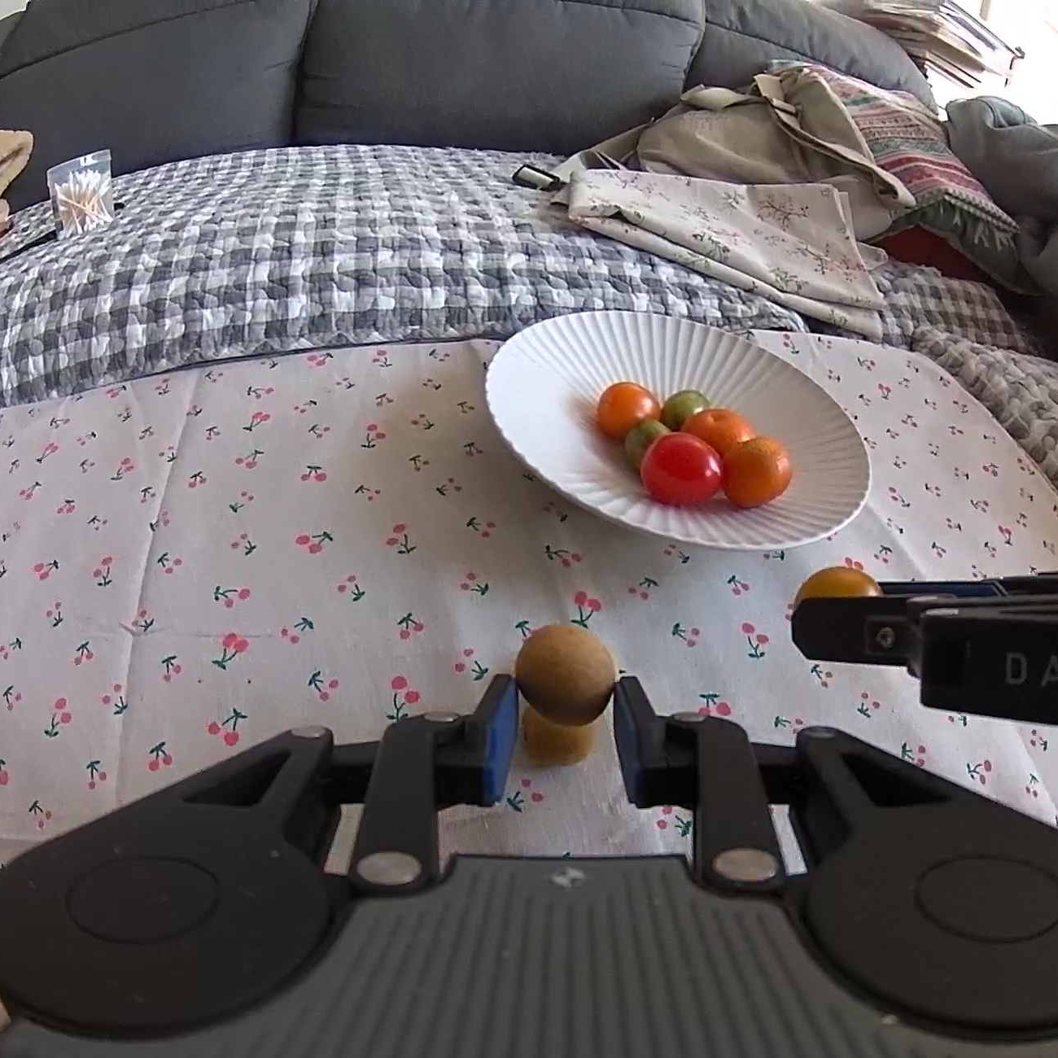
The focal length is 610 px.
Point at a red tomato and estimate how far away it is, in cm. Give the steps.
Location: (680, 472)
Edges: (640, 469), (721, 469)
Apparent span = 721 − 640 = 81 px
True span ≈ 3.8 cm
Distance from the camera = focal length × true span / apparent span = 610 × 3.8 / 81 = 28.6 cm
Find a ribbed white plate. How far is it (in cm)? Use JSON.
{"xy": [549, 376], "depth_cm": 34.0}
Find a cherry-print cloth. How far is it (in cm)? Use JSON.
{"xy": [169, 570], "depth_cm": 24.3}
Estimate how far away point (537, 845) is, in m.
0.191
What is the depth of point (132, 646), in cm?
21.3
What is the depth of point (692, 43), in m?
0.698
